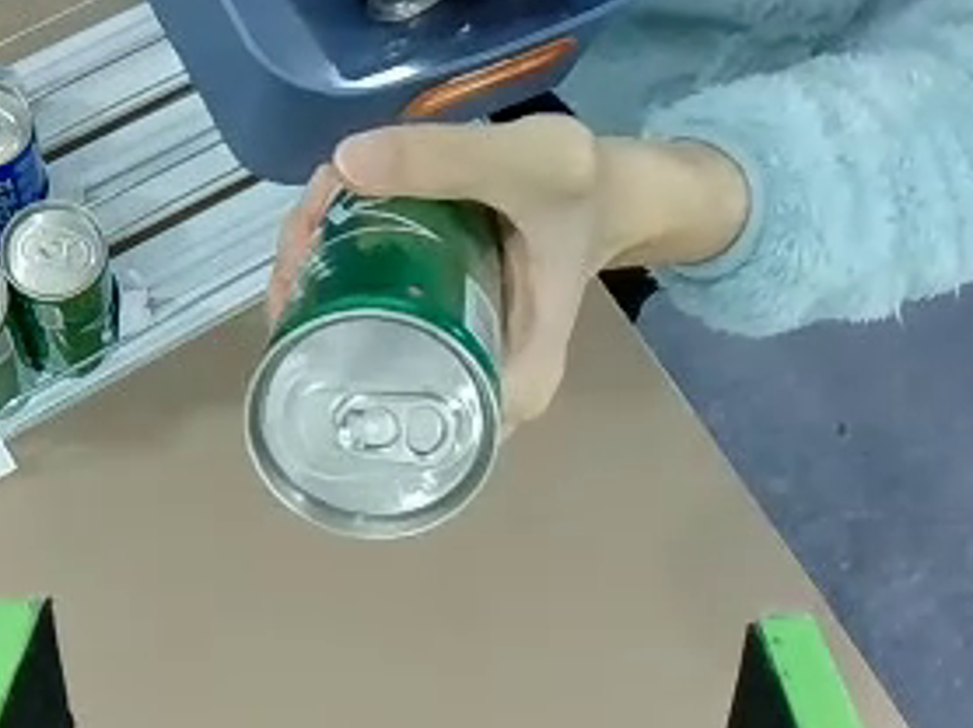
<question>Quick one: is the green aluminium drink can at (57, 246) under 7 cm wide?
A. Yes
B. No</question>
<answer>A</answer>
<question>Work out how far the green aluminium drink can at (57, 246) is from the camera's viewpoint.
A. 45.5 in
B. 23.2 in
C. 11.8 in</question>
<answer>B</answer>
